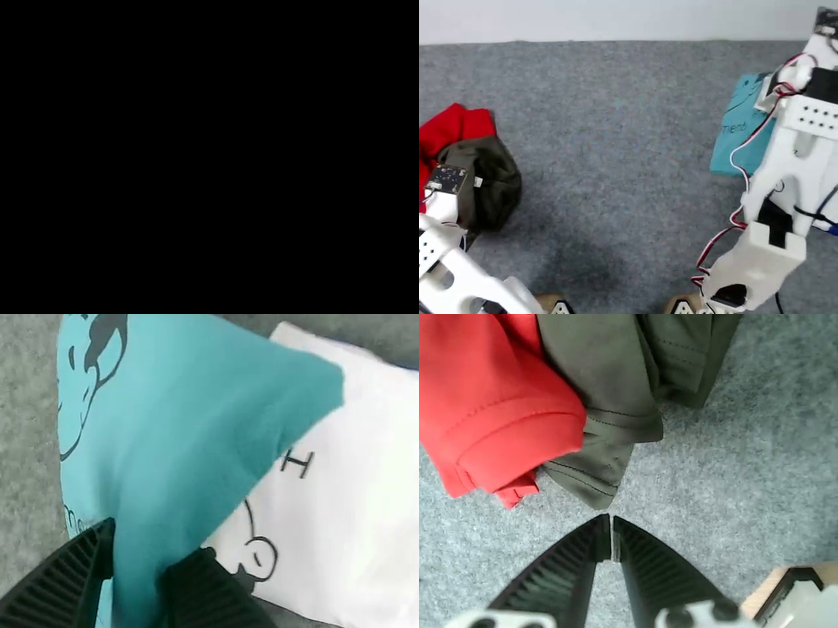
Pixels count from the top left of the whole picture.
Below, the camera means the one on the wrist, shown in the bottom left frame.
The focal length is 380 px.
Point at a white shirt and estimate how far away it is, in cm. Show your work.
Location: (340, 520)
Endpoints: (303, 616), (385, 363)
Size in the image = √((385 − 303)² + (616 − 363)²) = 266 px
Physical size ≈ 16.6 cm
Depth = focal length × physical size / size in the image = 380 × 16.6 / 266 = 23.7 cm
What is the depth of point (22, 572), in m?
0.287
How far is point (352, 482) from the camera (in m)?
0.225
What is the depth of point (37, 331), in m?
0.291
